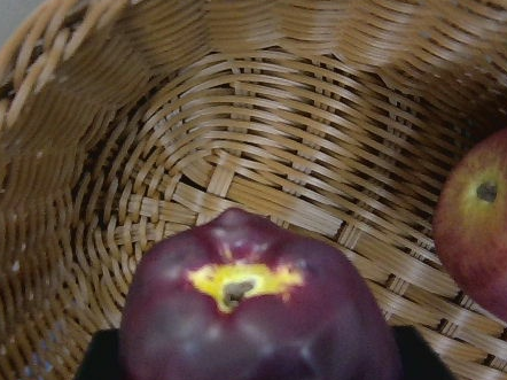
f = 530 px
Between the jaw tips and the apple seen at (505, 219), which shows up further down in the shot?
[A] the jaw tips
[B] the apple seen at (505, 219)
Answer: [A]
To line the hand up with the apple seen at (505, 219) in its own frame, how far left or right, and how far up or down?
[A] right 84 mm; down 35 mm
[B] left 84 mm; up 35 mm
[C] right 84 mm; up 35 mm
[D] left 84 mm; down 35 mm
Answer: [C]
